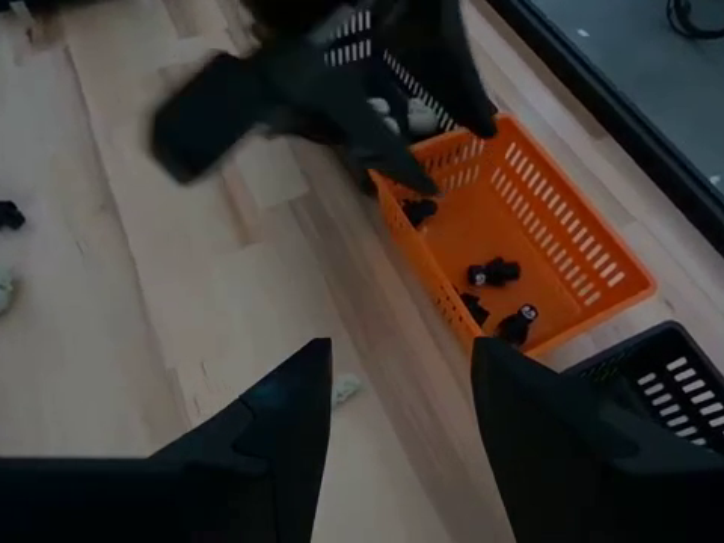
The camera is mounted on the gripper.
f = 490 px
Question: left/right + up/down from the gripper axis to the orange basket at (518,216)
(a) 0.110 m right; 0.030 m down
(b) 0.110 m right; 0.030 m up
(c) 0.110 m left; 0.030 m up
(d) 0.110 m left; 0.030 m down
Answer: (a) 0.110 m right; 0.030 m down

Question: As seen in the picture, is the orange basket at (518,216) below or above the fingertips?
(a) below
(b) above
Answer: (b) above

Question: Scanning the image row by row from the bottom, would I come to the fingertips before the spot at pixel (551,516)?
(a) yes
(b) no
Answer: (b) no

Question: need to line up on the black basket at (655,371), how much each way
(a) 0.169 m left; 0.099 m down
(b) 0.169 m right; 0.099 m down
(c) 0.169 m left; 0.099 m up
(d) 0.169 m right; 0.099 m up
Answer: (b) 0.169 m right; 0.099 m down

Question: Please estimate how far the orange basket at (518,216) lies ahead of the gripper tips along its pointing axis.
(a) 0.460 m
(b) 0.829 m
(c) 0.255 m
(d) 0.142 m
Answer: (c) 0.255 m

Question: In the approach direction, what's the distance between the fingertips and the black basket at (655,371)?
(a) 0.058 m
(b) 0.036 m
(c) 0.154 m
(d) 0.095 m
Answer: (c) 0.154 m

